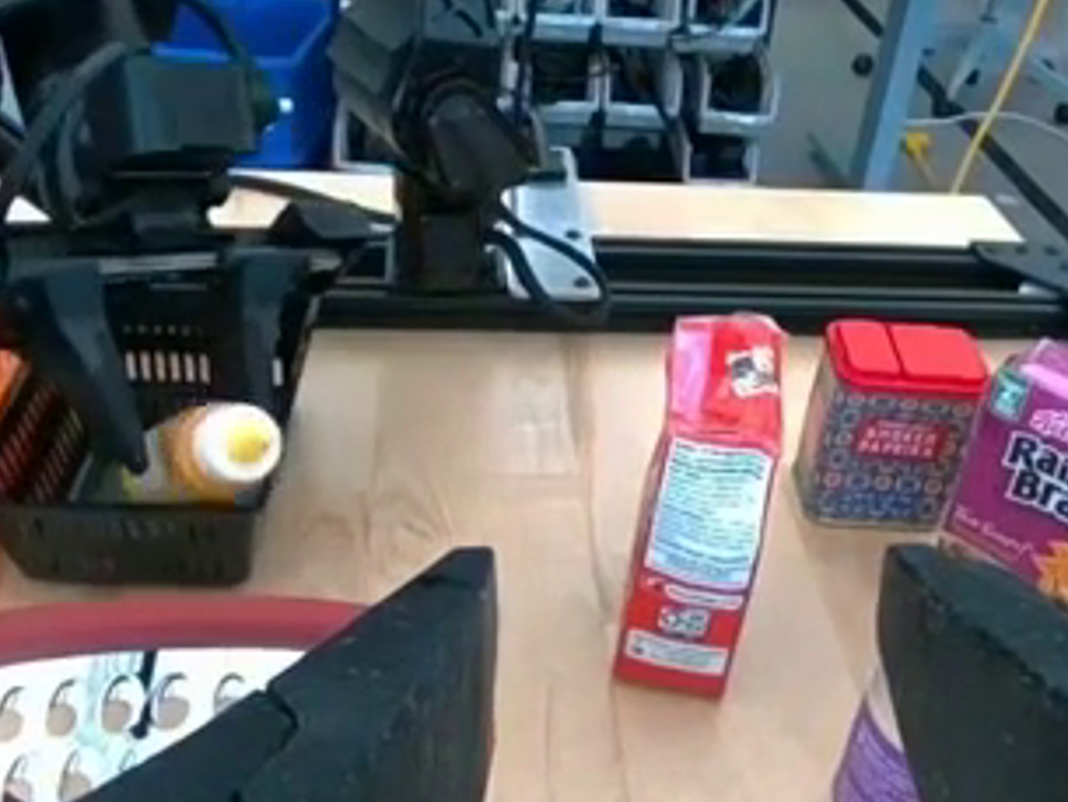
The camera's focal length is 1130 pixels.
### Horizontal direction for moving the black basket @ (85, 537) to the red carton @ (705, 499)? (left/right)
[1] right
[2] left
1

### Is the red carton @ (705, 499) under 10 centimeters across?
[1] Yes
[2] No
1

